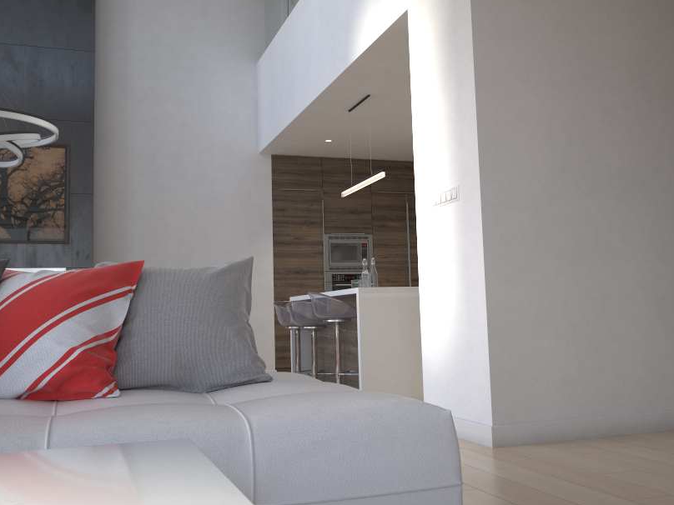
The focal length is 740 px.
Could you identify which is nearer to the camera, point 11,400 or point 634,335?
point 11,400

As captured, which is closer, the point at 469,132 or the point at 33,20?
the point at 469,132

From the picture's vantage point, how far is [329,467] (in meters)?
1.65

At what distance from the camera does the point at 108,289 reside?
222 centimetres

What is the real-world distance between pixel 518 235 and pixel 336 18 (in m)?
2.83

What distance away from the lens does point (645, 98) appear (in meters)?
4.05

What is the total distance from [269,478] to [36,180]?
6.35 metres

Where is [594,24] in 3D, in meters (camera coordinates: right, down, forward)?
(1.40, -1.24, 3.99)

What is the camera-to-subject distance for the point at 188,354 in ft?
7.31

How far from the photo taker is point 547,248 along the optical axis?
375cm

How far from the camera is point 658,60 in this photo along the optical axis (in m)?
4.11

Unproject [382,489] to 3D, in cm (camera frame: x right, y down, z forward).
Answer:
(10, 53, 168)

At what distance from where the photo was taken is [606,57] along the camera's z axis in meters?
3.99

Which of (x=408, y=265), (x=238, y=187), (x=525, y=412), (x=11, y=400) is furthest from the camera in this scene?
(x=408, y=265)

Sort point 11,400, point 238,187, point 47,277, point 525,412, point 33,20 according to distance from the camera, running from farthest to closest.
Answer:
point 238,187 > point 33,20 > point 525,412 > point 47,277 > point 11,400

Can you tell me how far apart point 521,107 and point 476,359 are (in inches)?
51.5

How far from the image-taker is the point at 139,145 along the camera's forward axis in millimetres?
7872

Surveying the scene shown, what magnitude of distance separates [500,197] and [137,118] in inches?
207

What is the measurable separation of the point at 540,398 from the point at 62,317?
243 cm

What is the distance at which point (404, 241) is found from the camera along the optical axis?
8774 millimetres

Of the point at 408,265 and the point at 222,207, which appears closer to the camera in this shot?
the point at 222,207

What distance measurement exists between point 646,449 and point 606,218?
120 cm

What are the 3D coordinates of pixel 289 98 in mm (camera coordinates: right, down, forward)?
(-450, -1469, 7029)
